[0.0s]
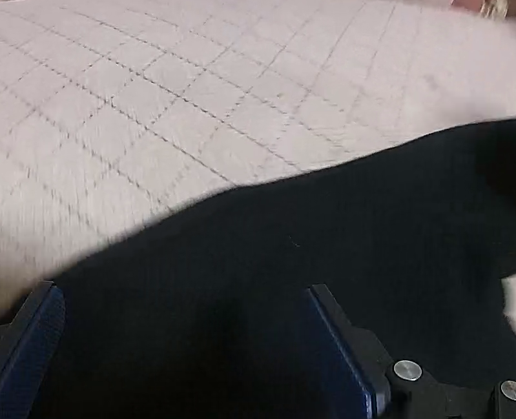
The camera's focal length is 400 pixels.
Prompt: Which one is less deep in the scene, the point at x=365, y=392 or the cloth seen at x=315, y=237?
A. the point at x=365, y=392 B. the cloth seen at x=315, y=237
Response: A

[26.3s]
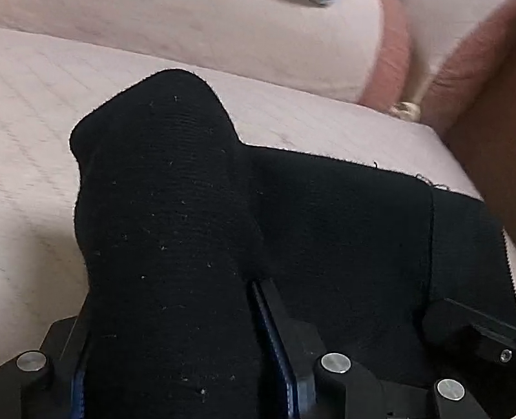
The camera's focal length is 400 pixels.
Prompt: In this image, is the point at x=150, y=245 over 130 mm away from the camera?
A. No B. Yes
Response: A

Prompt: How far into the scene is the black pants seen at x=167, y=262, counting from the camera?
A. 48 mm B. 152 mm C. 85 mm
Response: C

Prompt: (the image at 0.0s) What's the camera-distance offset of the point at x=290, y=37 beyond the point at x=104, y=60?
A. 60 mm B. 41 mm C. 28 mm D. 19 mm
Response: A

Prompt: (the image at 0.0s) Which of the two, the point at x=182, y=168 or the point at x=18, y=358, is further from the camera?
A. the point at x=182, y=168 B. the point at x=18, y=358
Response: A

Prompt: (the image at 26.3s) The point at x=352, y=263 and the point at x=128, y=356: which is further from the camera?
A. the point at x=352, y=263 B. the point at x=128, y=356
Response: A

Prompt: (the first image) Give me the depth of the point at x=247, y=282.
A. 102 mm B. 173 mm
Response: B

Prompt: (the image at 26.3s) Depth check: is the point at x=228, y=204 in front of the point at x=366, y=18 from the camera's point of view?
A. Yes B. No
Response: A

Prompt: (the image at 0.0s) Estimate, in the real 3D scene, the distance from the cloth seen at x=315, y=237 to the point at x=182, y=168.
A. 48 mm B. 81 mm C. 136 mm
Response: B

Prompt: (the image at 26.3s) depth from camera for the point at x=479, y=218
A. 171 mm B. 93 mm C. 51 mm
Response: A

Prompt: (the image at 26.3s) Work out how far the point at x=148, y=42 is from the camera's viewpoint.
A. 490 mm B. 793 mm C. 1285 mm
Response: A

